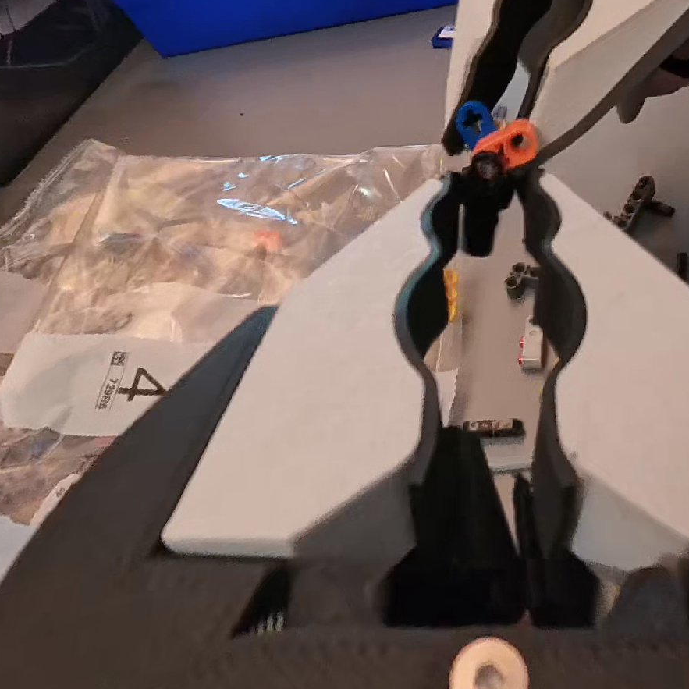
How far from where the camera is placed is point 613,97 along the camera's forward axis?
12.8 centimetres

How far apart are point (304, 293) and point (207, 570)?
43mm

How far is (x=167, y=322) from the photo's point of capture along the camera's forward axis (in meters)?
0.314

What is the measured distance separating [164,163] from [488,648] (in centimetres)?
33.5

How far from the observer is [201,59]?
532 mm

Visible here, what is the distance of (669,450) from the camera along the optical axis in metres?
0.068

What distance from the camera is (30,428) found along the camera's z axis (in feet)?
0.918

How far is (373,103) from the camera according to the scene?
0.405m

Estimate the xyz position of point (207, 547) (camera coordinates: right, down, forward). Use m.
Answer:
(-0.012, 0.019, 0.072)

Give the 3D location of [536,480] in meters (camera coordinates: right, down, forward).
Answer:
(0.066, 0.045, 0.209)

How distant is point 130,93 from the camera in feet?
1.766

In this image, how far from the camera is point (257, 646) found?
0.193ft

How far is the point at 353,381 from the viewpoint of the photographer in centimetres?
8.5

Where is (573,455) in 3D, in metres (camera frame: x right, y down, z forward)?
(0.026, 0.012, 0.070)
